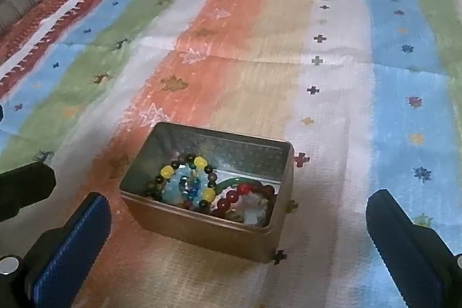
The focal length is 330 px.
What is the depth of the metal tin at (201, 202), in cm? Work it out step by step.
Real size ≈ 10.9 cm
Edges: (191, 243), (220, 131)
Size in the image = √((220 - 191)² + (243 - 131)²) = 116 px
Depth = focal length · real size / size in the image = 330 · 10.9 / 116 = 31.0 cm
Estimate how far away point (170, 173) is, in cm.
33.4
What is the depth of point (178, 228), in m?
0.271
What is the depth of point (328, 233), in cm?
28.2
